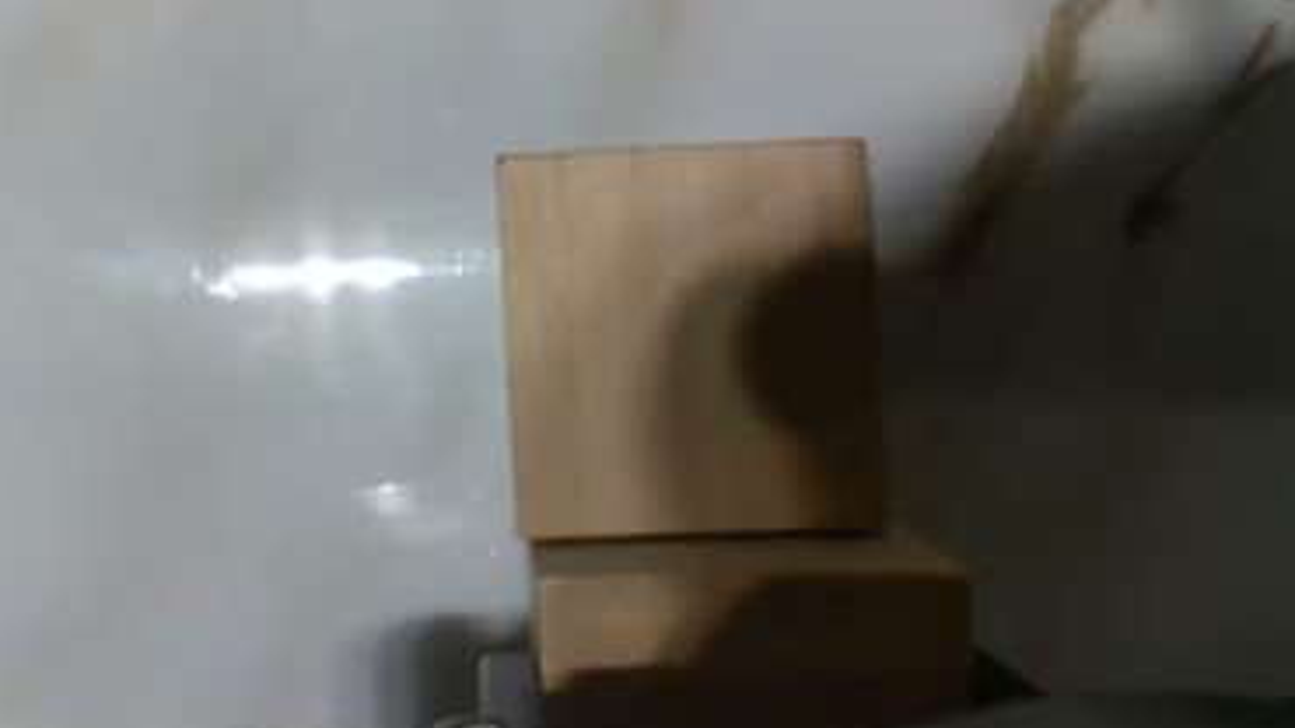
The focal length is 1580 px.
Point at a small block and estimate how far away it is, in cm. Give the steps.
Position in the image: (687, 250)
Edges: (510, 351), (877, 334)
Apparent size = √((877 − 510)² + (351 − 334)²) = 367 px
Physical size ≈ 4.7 cm
Depth = focal length × physical size / apparent size = 1580 × 4.7 / 367 = 20.2 cm
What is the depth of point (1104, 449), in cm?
24.9
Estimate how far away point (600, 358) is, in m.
0.203
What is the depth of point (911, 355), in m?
0.250
